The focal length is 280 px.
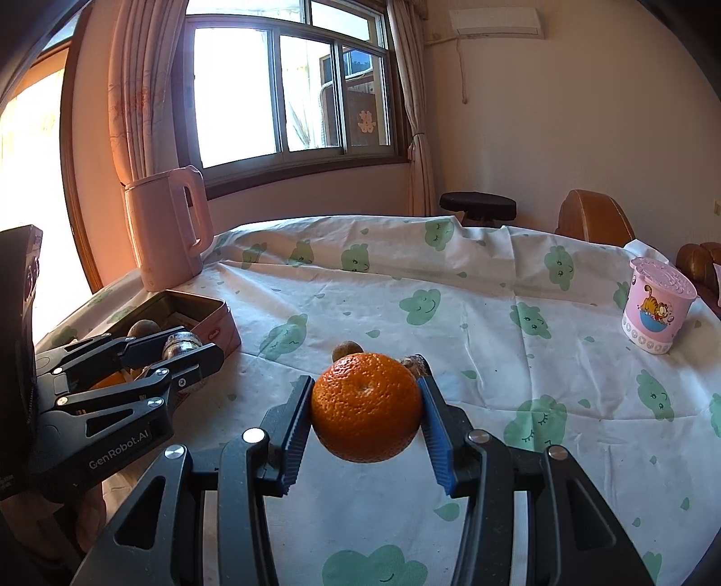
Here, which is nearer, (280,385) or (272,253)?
(280,385)

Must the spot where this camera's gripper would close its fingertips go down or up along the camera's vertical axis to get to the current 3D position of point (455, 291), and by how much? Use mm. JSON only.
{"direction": "up", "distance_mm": 59}

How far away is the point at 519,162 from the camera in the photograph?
1801mm

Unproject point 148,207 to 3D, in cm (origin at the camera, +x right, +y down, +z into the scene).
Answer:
(-37.8, -18.1, 35.0)

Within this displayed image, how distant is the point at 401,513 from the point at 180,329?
187mm

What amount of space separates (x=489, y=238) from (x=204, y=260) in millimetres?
530

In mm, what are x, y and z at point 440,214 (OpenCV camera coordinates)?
(695, -865, 2319)

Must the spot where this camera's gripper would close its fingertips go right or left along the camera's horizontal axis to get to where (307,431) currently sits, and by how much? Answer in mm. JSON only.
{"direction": "left", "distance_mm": 22}

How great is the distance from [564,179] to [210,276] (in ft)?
8.037

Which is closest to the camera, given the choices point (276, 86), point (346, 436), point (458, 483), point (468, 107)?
point (458, 483)

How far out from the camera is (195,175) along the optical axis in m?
0.365

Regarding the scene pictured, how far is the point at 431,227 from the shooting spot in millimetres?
378

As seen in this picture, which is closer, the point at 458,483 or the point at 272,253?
the point at 458,483

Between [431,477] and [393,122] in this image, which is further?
[393,122]

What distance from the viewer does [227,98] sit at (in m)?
0.976

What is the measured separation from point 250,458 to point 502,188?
255.2 cm

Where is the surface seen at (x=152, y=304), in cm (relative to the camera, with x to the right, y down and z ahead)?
(-27.9, -0.7, 28.7)

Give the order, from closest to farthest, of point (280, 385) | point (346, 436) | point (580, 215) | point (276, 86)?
1. point (346, 436)
2. point (280, 385)
3. point (580, 215)
4. point (276, 86)

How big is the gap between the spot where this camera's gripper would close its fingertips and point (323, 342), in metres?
0.139

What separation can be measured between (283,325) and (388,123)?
223.8cm

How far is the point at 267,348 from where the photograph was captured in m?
0.261

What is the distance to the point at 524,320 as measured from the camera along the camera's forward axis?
26.2 centimetres

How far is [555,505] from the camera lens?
4.3 cm

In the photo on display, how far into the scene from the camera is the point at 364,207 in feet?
6.147

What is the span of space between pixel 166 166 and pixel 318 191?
2.979 ft

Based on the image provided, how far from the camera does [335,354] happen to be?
0.220 m

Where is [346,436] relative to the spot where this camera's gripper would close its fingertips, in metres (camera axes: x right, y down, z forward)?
(-0.007, 0.007, -0.040)
